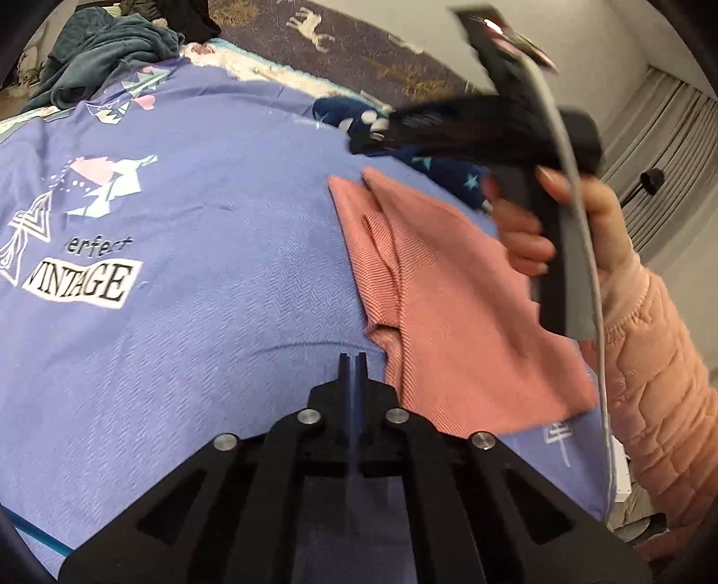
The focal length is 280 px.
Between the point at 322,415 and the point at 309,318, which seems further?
the point at 309,318

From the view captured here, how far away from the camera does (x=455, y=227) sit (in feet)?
0.949

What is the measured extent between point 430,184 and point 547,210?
314 millimetres

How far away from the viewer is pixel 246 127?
31.5 centimetres

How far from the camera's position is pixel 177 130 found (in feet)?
1.032

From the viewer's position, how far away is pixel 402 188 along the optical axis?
28.2cm

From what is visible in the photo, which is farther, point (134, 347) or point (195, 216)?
point (195, 216)

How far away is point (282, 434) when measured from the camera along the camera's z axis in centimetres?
7.2

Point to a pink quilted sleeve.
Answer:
(664, 382)

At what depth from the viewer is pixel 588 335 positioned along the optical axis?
120 millimetres

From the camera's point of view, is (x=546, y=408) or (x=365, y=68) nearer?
(x=546, y=408)

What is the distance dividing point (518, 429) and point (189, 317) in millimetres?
226

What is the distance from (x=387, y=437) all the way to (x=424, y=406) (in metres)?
0.059

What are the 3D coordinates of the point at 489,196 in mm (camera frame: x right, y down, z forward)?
(81, -58, 147)

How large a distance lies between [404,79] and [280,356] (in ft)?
4.014

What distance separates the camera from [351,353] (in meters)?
0.136

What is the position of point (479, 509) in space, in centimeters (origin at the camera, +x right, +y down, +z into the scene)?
(3.2, 5.6, 4.9)

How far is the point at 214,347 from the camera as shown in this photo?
0.112 meters

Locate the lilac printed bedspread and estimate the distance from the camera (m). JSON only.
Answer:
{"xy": [202, 234], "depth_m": 0.155}

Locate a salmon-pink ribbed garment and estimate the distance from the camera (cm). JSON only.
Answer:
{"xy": [449, 292], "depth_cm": 20.4}
